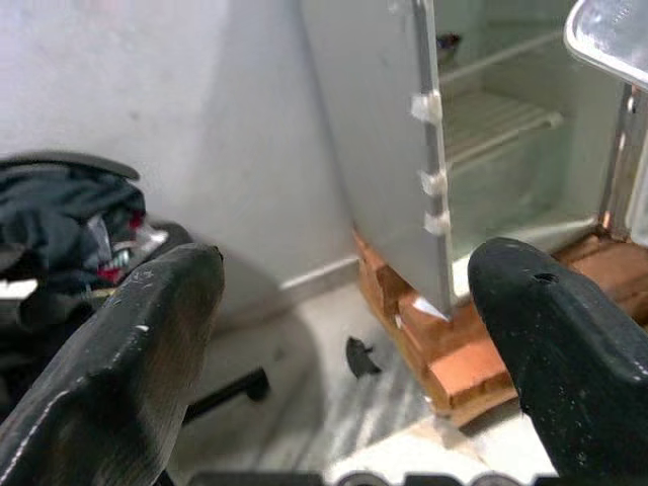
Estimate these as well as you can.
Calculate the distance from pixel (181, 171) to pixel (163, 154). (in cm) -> ~5.4 centimetres.
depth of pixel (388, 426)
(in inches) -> ~34.9 inches.
